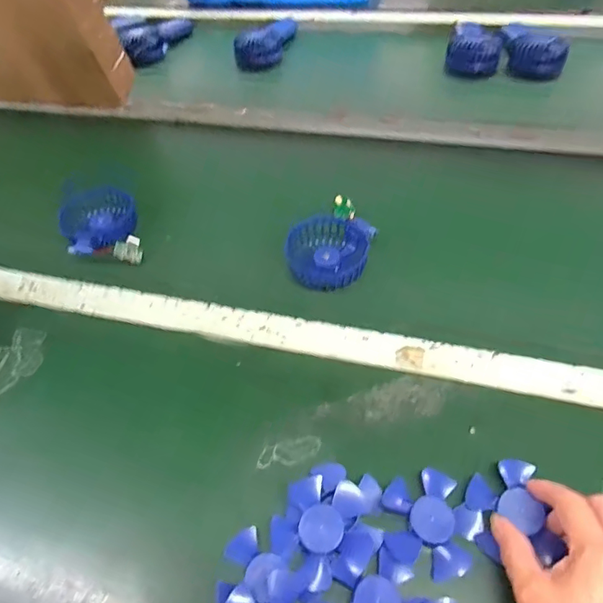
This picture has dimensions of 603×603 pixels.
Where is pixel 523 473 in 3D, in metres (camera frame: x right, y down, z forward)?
(0.166, 0.128, 0.359)

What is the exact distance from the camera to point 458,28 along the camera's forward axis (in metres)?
0.848

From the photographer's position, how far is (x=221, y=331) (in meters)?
0.476

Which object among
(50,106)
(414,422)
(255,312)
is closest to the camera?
(414,422)

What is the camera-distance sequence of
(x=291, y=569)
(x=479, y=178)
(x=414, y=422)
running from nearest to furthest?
(x=291, y=569)
(x=414, y=422)
(x=479, y=178)

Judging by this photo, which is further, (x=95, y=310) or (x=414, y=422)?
(x=95, y=310)

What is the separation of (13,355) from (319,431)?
316 mm

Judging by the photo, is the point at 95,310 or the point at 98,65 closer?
the point at 95,310

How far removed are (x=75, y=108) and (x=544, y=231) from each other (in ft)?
2.460

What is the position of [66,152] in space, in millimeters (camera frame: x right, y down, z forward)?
(-477, -301, 972)

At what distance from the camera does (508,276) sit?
601mm

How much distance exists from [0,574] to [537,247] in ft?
2.055

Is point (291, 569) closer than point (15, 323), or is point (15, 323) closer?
point (291, 569)

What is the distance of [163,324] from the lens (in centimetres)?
49.3

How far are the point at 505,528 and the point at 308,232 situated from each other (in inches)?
13.24

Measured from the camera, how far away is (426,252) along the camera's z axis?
640 mm

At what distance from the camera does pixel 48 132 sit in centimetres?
95.4

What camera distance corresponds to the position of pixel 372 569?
329 millimetres

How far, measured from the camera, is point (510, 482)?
0.355m

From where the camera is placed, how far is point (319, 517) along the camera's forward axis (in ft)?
1.118

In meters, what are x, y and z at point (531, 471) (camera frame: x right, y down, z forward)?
(0.172, 0.127, 0.360)

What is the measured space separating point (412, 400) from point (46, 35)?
0.714m

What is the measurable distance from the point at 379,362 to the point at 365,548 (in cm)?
16.0
